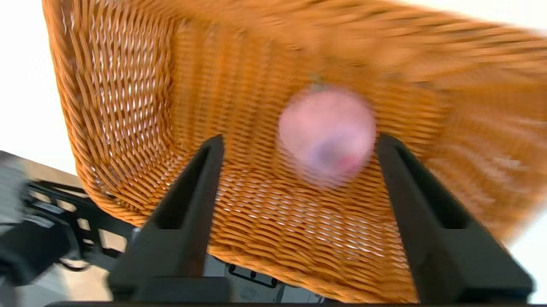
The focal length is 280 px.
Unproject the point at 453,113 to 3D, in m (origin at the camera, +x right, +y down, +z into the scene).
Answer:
(0.135, -0.031, 0.206)

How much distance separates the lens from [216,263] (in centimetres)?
34.6

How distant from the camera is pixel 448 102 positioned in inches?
8.14

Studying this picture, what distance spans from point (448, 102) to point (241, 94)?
165mm

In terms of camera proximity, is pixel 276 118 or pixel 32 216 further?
pixel 32 216

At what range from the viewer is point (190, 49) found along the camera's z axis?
9.40 inches

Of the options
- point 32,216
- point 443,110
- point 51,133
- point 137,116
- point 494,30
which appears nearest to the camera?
point 494,30

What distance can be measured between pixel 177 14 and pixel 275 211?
0.180 meters

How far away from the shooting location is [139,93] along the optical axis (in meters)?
0.231

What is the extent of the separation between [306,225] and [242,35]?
0.546ft

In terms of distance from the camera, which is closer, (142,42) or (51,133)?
(142,42)

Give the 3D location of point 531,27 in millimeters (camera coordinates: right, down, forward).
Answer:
(178, -89, 191)

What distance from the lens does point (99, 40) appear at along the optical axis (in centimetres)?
19.1

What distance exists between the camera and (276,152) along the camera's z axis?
25.7cm

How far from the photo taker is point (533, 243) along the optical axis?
0.822 ft

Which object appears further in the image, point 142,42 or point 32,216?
point 32,216

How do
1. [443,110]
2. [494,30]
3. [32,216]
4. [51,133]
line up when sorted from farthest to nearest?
[32,216] > [51,133] > [443,110] > [494,30]

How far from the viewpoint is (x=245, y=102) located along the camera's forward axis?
9.74 inches

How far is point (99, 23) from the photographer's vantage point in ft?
0.611

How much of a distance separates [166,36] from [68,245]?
0.362 m

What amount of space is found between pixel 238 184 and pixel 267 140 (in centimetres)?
4.8

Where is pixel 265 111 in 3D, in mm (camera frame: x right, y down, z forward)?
(-8, -39, 245)
